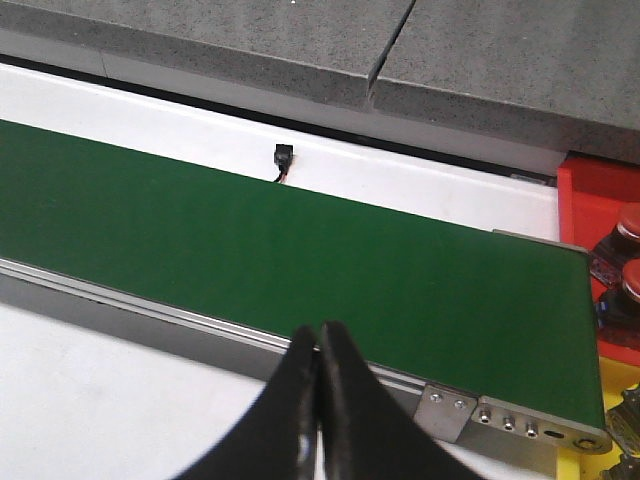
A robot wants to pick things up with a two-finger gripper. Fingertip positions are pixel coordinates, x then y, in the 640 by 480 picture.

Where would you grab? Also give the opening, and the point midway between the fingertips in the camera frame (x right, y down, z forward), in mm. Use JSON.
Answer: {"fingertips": [[262, 154], [306, 158]], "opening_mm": 52, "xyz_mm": [-38, -84, 571]}

